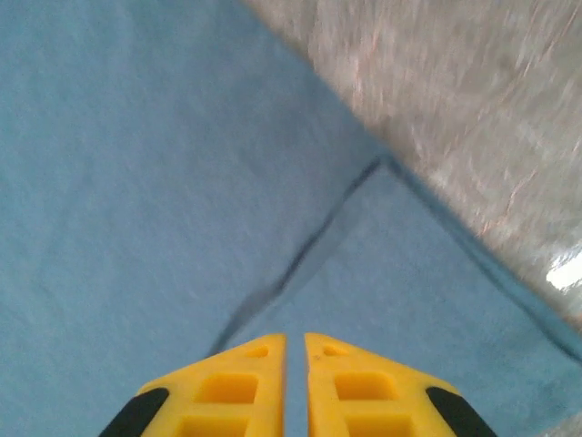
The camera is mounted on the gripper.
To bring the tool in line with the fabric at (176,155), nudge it left.
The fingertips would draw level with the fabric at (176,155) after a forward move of 4 inches.
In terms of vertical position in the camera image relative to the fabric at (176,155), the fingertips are further down.
